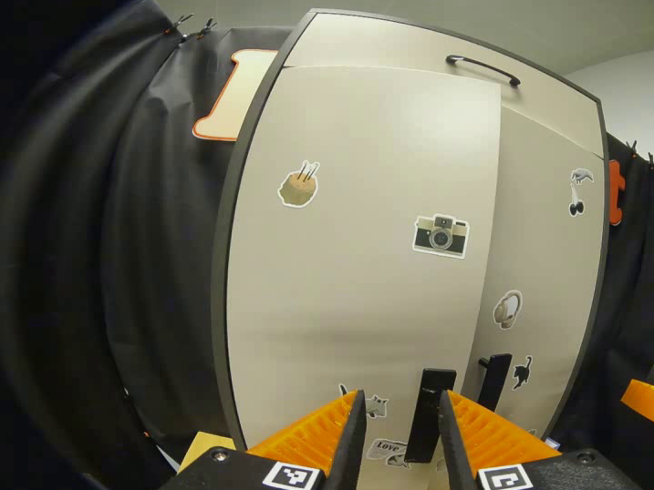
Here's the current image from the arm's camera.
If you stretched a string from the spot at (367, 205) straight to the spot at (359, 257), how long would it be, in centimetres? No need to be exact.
6 cm.
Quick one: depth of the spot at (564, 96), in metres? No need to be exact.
0.32 m.
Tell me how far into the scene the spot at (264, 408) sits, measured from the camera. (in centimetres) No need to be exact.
28 cm.
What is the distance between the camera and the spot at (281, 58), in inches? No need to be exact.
12 in.
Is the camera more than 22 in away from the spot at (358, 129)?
No.
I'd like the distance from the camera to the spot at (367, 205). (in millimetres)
276 mm.
